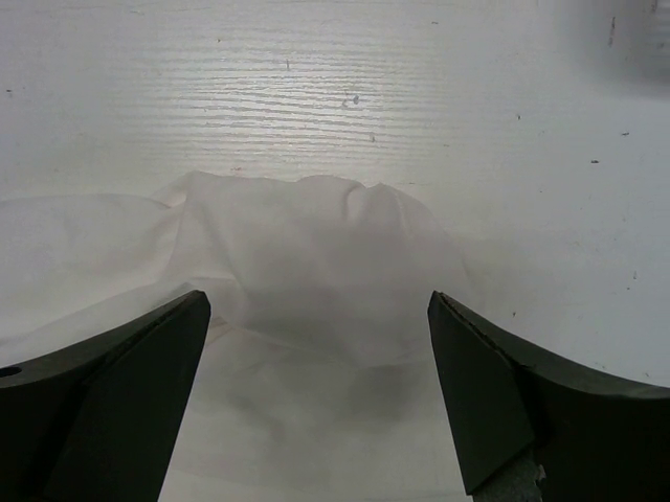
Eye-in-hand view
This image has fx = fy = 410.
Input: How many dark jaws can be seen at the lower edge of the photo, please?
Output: There are two dark jaws in view.
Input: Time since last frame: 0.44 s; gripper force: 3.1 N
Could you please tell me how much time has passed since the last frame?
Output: It has been 0.44 s since the last frame.
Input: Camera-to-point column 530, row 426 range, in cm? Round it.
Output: 7 cm.
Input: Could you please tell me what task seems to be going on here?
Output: It looks like a piece of white fabric is being handled, or is about to be.
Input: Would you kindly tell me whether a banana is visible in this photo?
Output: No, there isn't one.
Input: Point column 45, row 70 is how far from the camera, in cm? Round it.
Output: 21 cm.
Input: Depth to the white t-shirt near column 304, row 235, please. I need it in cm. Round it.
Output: 23 cm.
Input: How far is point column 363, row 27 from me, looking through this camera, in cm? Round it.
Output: 21 cm.
